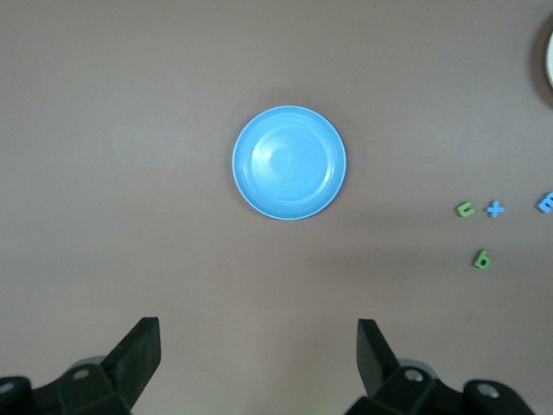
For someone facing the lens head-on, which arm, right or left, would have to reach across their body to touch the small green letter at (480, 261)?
right
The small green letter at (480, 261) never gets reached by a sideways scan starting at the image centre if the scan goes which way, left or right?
left
